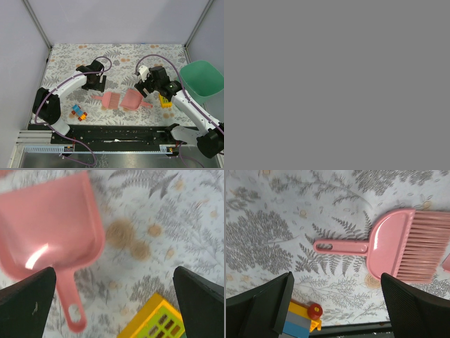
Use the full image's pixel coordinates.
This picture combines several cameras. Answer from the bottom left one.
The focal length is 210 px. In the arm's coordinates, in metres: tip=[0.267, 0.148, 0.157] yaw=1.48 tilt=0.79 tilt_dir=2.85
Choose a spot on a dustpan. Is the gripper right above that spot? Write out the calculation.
Dustpan: at (44, 224)
Spot straight below the gripper: (94, 247)
Error right in the image ~ -0.069 m
Error up in the image ~ 0.033 m
Image right, in the arm's axes = (cos(yaw), sin(yaw)) = (cos(1.48), sin(1.48)) = (0.091, 0.996)
Image up, in the arm's axes = (-sin(yaw), cos(yaw)) = (-0.996, 0.091)
Move = error right * image right + error up * image up = -0.069 * (0.091, 0.996) + 0.033 * (-0.996, 0.091) = (-0.039, -0.066) m
Goal = tip + move = (0.267, 0.148) + (-0.039, -0.066) = (0.228, 0.082) m
Length of the move = sqrt((-0.039)**2 + (-0.066)**2) = 0.077 m
Lined up (within 0.02 m)? 0.077 >= 0.02, so no
